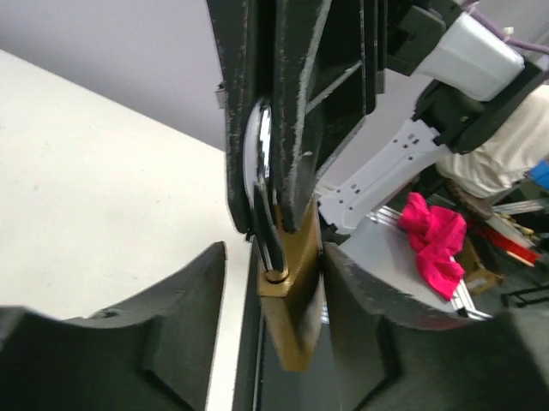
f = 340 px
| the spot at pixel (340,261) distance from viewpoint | 0.118m |
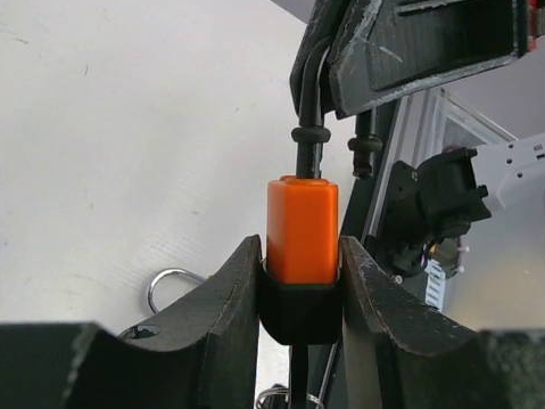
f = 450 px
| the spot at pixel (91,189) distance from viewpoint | 0.451m |
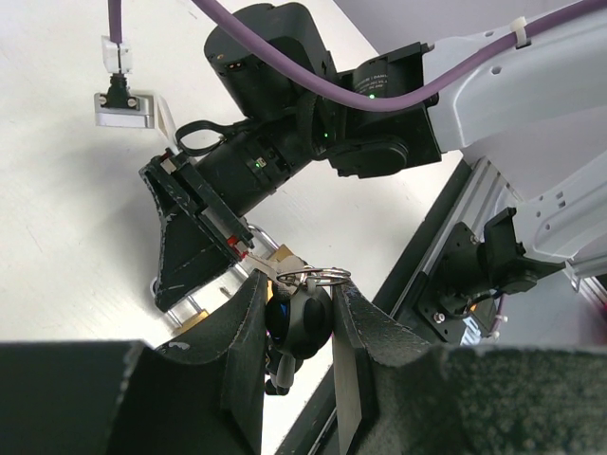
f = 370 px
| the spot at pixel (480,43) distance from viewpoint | 0.229m |
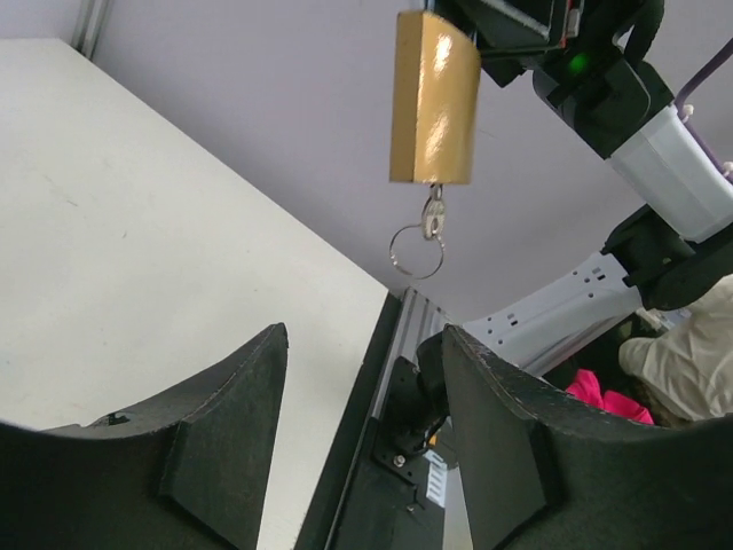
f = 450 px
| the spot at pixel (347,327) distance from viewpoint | 0.683m |
